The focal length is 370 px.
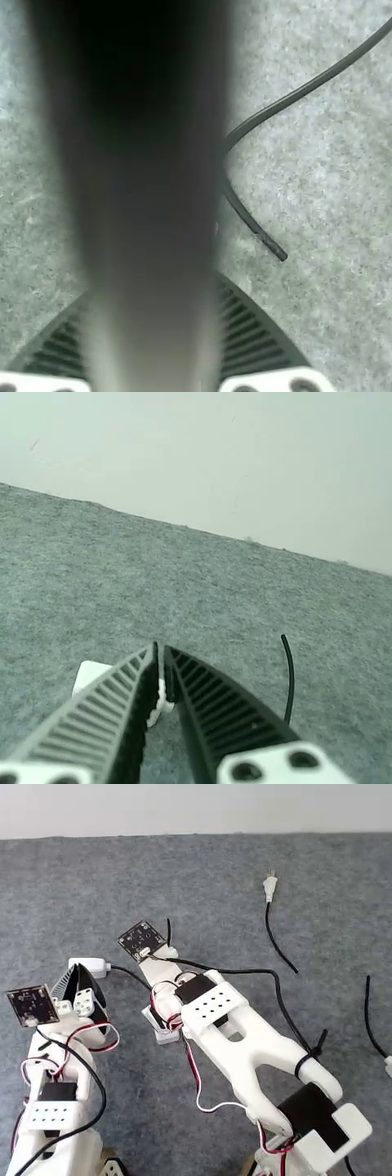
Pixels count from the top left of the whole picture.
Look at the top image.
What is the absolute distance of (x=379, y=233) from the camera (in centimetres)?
15.1

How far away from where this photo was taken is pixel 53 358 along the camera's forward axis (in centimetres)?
7.9

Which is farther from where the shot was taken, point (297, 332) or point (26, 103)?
point (297, 332)

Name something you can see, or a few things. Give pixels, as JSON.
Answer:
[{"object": "black cord", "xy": [313, 81]}, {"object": "dark blurred band", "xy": [143, 163]}]

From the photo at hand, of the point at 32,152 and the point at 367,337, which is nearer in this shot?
the point at 32,152

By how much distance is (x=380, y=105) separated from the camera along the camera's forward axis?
5.66 inches

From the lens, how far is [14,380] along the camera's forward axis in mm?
71

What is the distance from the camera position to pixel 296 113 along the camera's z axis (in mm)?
140

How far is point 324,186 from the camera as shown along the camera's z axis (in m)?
0.145

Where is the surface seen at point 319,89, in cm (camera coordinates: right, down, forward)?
(4.7, -4.0, 14.0)

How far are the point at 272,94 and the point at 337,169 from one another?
3.9 cm

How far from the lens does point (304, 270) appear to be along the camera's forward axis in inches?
5.99

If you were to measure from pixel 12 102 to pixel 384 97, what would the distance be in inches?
5.57

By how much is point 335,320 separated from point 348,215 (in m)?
0.045

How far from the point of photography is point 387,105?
144mm

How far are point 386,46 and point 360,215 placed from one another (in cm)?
6.6

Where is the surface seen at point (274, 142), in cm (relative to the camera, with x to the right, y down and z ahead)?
(3.0, -2.0, 14.1)
